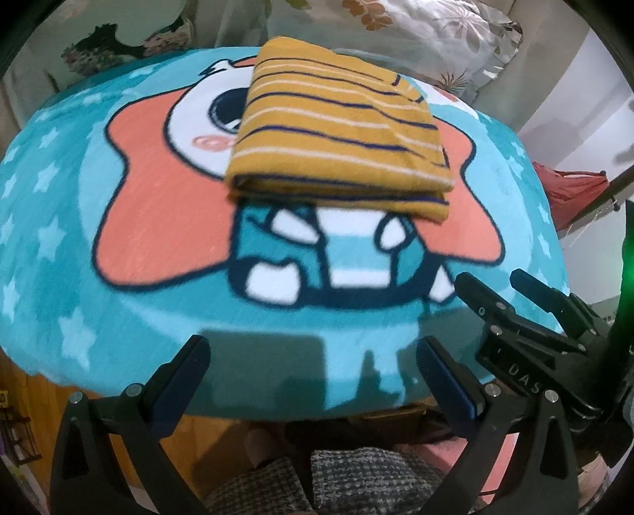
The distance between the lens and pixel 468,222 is 237 millimetres.
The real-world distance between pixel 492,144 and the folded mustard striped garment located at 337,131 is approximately 358 millimetres.
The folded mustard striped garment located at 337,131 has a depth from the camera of 170 millimetres.
